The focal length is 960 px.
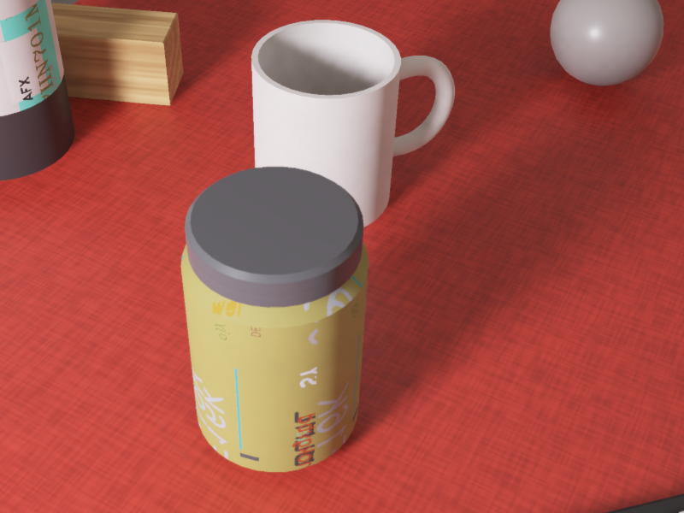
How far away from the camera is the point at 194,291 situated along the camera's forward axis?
0.33m

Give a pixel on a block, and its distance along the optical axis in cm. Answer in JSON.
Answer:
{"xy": [119, 53], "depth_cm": 54.8}

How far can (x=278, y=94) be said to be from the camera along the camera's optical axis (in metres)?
0.44

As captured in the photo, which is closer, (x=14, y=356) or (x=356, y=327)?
(x=356, y=327)

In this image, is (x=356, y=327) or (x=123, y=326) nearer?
(x=356, y=327)

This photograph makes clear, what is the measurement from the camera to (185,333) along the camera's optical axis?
437mm

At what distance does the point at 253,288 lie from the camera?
313 mm

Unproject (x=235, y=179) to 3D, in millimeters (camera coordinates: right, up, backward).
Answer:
(-38, 28, -347)

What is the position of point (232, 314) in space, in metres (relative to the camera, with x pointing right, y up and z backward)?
(-0.037, -0.019, -0.323)

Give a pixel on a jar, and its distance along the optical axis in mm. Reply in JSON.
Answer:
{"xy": [275, 315], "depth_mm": 322}

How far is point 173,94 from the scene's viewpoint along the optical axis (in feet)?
1.88

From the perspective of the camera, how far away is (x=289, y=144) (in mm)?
457

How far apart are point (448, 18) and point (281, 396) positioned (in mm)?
390

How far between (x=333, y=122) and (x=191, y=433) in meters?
0.15

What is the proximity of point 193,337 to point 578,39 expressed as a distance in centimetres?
32.8

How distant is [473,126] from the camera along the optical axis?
0.57 meters

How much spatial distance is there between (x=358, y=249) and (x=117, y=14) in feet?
1.00

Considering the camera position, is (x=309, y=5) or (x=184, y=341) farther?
(x=309, y=5)

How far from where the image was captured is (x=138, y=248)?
0.48 meters

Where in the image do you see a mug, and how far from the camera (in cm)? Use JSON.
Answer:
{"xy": [339, 122], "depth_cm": 44.4}
